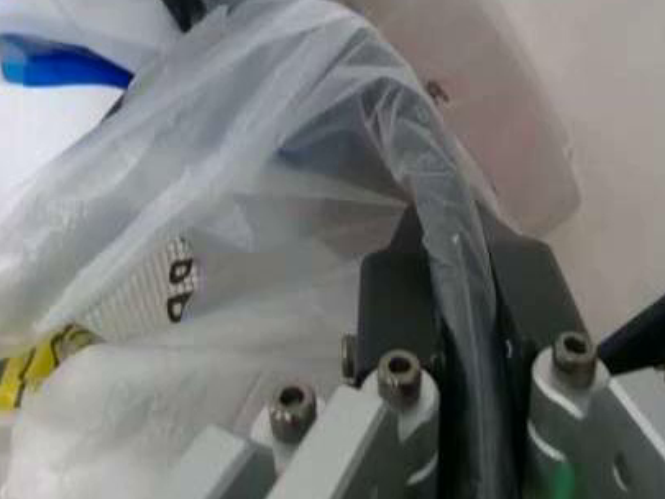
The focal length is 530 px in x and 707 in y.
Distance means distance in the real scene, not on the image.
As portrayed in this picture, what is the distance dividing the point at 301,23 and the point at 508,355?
0.255 ft

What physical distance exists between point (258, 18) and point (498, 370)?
9.2cm

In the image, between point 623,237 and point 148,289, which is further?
point 623,237

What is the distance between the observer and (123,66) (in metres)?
0.259

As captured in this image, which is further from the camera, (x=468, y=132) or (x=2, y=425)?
(x=468, y=132)

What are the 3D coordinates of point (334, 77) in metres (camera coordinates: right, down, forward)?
(0.001, -0.030, 0.123)

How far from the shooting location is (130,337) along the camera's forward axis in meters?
0.168

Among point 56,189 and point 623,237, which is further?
point 623,237

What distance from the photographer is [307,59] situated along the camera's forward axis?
12.7 cm

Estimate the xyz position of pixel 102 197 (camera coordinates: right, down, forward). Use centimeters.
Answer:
(-6.3, -1.1, 15.4)

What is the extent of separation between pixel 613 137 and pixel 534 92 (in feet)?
0.273

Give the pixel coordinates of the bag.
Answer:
[194, 376]

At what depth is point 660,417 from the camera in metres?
0.068

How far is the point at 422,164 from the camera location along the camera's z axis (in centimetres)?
11.1

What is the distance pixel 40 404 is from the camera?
0.161m

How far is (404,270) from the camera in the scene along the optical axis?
0.110 metres

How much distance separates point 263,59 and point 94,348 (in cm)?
8.3

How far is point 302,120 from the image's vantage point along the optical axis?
0.129 metres
